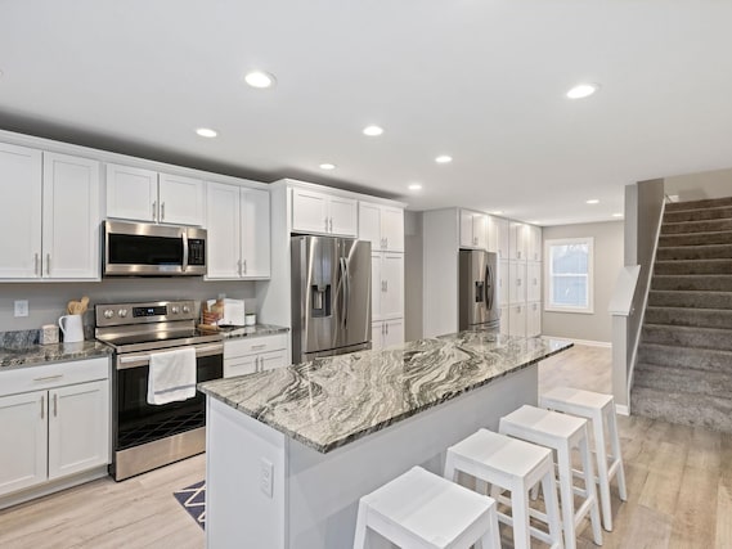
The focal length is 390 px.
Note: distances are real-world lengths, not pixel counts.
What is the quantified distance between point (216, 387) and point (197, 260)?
6.42 feet

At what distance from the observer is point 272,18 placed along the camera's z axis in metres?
1.53

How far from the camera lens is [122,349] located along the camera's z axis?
2.63m

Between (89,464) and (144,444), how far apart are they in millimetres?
330

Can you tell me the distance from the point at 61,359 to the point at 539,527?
120 inches

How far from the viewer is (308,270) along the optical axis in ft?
11.9

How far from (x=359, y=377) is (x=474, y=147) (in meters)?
2.10

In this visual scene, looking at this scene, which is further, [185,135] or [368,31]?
[185,135]

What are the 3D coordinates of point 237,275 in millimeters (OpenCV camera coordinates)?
(-1203, 11, 3646)

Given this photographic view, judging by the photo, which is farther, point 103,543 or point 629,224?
point 629,224

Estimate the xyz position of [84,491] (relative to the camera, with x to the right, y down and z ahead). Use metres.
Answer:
(-1.85, 1.43, 2.55)

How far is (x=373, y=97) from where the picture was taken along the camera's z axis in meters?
2.20

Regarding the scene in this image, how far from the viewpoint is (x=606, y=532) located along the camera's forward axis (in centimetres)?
218

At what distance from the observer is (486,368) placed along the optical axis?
2006mm

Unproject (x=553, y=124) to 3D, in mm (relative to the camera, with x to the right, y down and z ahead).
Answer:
(1228, -985, 2583)

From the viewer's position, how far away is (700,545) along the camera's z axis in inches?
81.0

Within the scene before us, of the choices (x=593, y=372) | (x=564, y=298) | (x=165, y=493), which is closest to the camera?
(x=165, y=493)

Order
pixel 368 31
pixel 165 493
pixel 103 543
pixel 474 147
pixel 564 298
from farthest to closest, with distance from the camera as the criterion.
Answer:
pixel 564 298, pixel 474 147, pixel 165 493, pixel 103 543, pixel 368 31

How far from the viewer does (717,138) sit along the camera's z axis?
9.39ft

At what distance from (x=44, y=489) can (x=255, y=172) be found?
2.90 m

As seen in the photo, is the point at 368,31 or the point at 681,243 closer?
the point at 368,31

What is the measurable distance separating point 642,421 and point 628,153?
255 cm

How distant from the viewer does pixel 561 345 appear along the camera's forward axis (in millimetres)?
2602
